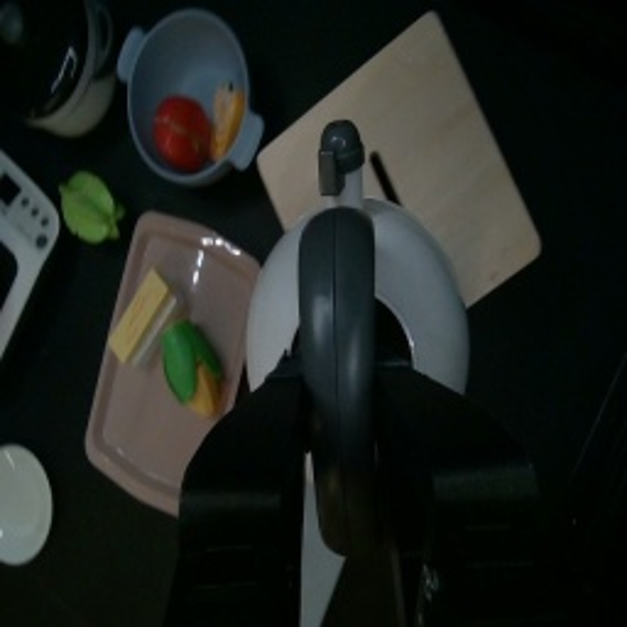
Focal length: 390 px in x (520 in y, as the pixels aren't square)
How far does the camera sit from the spot at pixel (498,331)?
=> 14.4 inches.
Q: distance between the pink board at (148,429) and the spot at pixel (96,454)? It may not be in the frame, in which case answer None.
=> 2.4 inches.
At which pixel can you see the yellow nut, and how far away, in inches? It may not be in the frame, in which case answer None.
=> None
